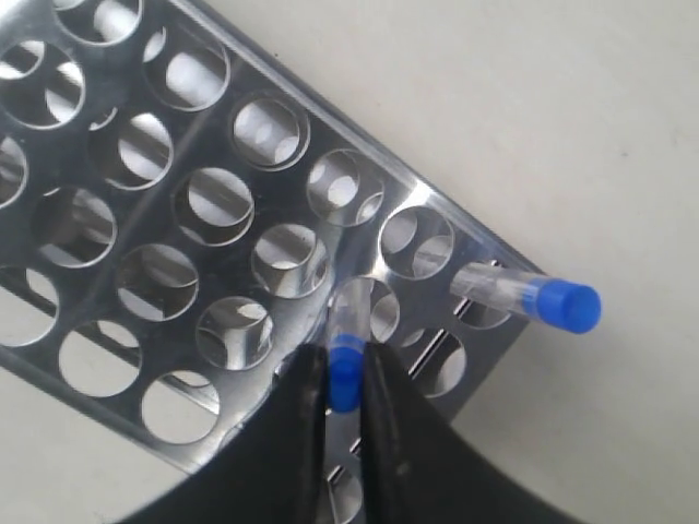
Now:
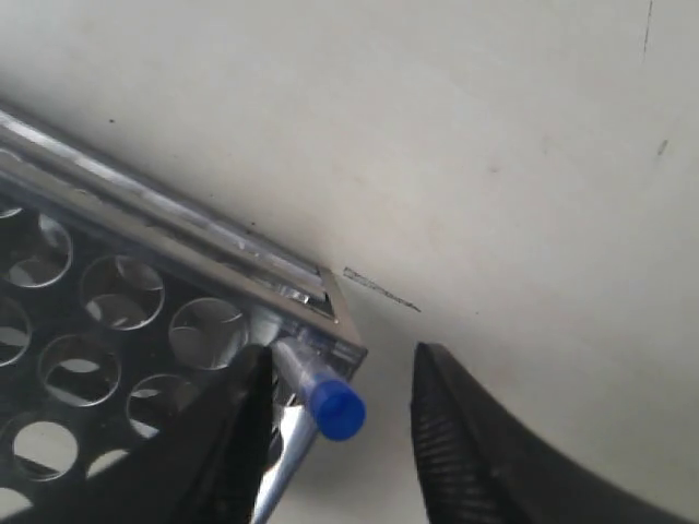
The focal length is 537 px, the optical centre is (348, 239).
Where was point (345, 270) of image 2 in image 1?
hidden
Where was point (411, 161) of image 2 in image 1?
[549, 133]
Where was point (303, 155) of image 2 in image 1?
[449, 113]
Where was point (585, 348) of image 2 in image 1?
[686, 343]
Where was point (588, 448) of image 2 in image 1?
[674, 444]
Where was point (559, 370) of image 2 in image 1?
[659, 362]
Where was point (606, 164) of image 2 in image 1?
out of view
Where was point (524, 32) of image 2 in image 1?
[672, 24]
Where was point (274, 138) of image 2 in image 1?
[425, 92]
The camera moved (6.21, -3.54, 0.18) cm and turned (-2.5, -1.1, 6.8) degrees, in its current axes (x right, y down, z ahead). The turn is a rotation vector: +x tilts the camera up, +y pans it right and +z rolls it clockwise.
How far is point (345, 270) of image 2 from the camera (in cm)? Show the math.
Match in image 1: hidden, so can't triangulate
Estimated depth ≈ 24.9 cm
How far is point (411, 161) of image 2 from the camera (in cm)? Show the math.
Match in image 1: (549, 133)
Lens distortion: small
With the camera's turn undone = (549, 133) rotated by (2.5, 1.1, -6.8) degrees = (547, 83)
Parallax in x = 547 - 411 = 136 px
Pixels from centre = 547 - 348 = 199 px
Depth = (focal length * move right - pixels from centre * move ahead) / parallax = (537 * 6.21 - 199 * 0.18) / 136 = (3334.77 - 35.82) / 136 = 3298.95 / 136 = 24.3 cm
